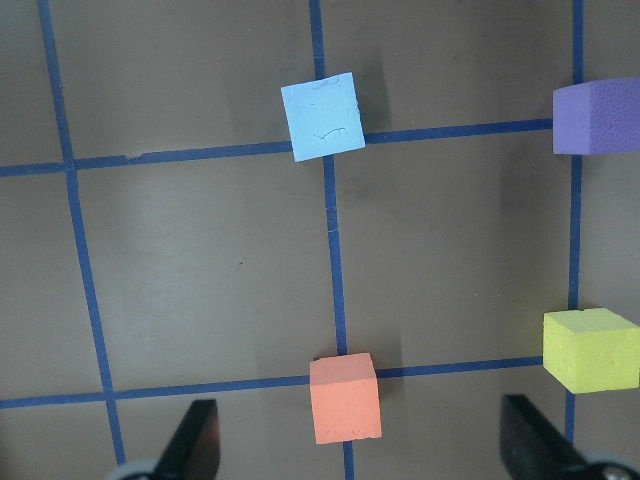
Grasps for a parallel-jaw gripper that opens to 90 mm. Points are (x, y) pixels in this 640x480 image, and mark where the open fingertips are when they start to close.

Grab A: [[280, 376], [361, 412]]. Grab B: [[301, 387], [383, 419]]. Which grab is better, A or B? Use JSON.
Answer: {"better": "B", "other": "finger_hits_object"}

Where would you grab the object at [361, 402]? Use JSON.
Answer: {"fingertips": [[302, 400], [386, 389]]}

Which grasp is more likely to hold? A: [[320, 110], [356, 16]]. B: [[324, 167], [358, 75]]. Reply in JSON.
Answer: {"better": "B", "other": "finger_hits_object"}

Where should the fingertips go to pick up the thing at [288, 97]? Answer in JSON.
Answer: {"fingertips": [[278, 129], [368, 110]]}

